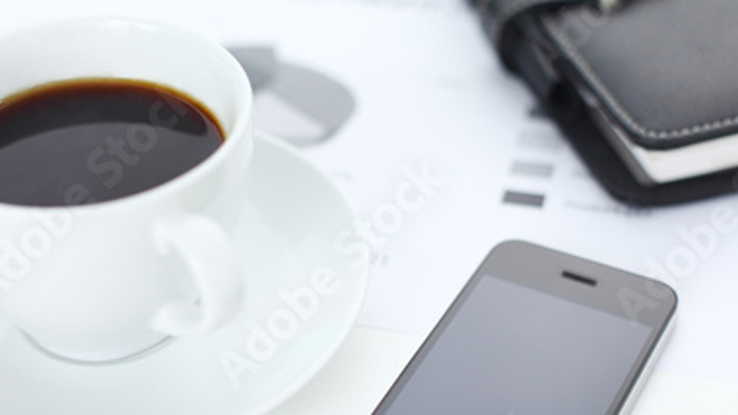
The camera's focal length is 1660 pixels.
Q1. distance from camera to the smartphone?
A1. 0.429 meters

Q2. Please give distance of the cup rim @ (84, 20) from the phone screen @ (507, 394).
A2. 0.152 meters

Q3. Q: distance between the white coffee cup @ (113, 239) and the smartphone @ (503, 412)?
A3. 0.111 meters

